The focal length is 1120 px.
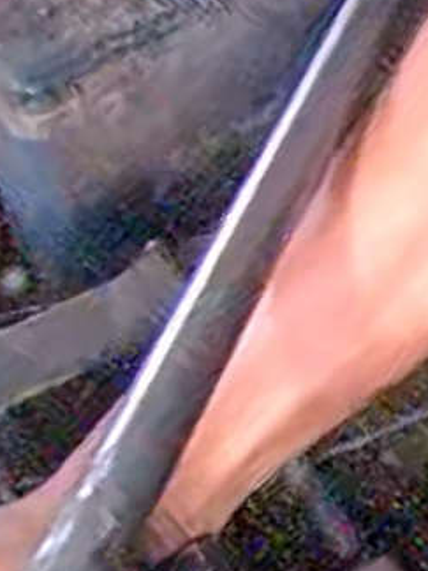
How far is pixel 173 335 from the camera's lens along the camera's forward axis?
282 millimetres

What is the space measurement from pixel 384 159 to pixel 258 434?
87 millimetres

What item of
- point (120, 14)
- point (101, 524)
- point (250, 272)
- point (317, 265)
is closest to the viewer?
point (101, 524)

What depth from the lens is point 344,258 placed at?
32.6 cm

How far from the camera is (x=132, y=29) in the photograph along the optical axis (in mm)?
1146

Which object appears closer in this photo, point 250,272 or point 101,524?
point 101,524

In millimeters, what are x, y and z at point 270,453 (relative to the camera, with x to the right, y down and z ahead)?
(16, 49, 335)

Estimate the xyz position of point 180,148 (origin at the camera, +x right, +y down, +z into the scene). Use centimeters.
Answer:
(-3.8, -15.5, 126.7)

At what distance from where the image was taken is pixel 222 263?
0.969 ft

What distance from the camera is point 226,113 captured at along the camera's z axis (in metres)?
1.281

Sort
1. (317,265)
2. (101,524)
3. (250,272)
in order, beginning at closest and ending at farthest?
(101,524), (250,272), (317,265)

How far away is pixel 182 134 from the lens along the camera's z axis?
124.8 centimetres

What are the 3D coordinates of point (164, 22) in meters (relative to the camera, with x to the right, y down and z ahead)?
(-0.051, -0.276, 1.157)

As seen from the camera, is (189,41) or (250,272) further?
(189,41)

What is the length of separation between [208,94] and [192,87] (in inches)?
1.18

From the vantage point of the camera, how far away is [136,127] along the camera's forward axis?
1.197 metres

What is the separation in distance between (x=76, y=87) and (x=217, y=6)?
18.6cm

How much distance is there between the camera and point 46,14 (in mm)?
1144

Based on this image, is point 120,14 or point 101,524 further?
point 120,14

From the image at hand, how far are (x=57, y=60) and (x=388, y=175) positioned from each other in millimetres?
841

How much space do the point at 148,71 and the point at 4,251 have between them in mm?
337

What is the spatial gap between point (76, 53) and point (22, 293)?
0.375 m

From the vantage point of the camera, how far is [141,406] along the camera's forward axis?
0.268 m
